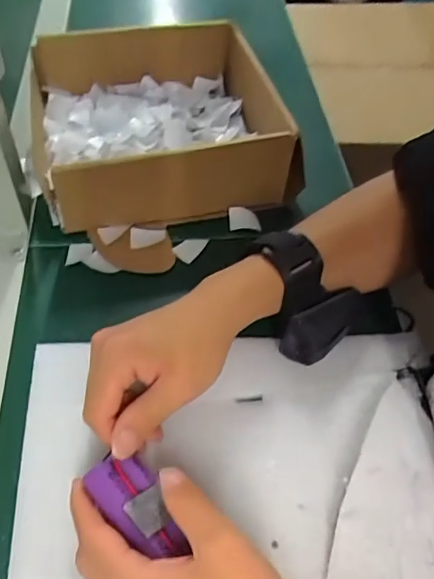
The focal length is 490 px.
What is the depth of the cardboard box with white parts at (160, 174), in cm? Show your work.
Edges: (31, 130), (299, 131)
Real size ≈ 25.9 cm
Size in the image = sqrt((299 - 31)^2 + (131 - 130)^2) = 268 px
Distance = focal length * real size / size in the image = 490 * 25.9 / 268 = 47.4 cm
